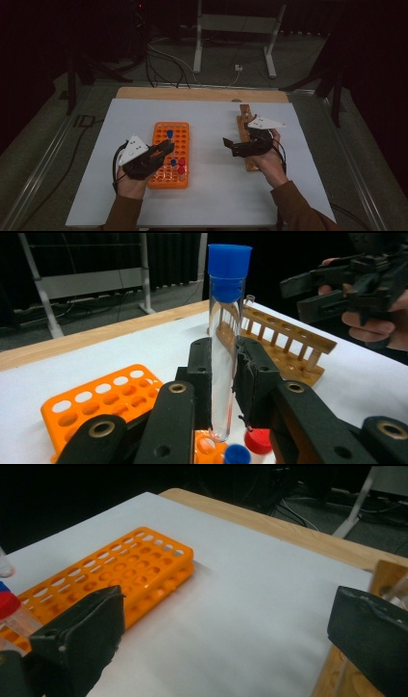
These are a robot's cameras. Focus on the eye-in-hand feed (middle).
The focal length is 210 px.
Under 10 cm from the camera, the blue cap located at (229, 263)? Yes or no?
Yes
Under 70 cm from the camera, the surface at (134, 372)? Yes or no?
Yes
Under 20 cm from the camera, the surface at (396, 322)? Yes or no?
No
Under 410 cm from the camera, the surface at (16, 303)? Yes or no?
Yes
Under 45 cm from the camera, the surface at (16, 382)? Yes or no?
Yes
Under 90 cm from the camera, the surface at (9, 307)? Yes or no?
No
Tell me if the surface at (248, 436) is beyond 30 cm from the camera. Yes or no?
No
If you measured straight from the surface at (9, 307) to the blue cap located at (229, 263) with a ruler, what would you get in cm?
170.2 cm
